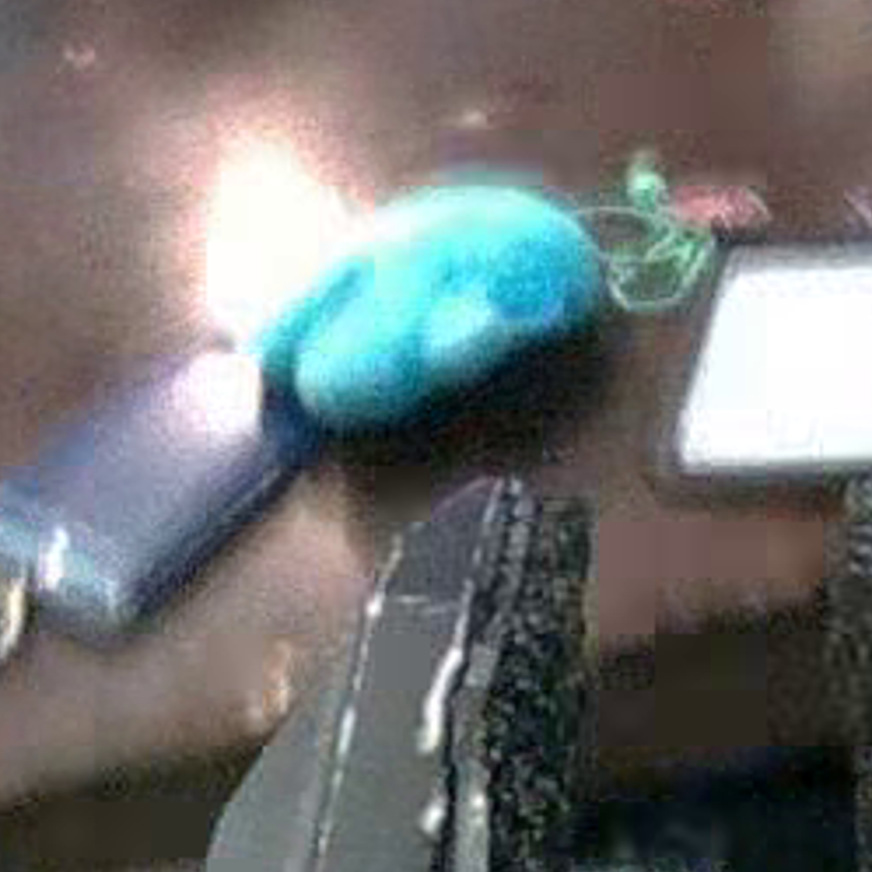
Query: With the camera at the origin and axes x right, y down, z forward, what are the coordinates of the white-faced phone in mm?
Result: 60, 10, 342
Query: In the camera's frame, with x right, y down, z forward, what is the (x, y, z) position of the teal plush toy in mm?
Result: -22, -18, 350
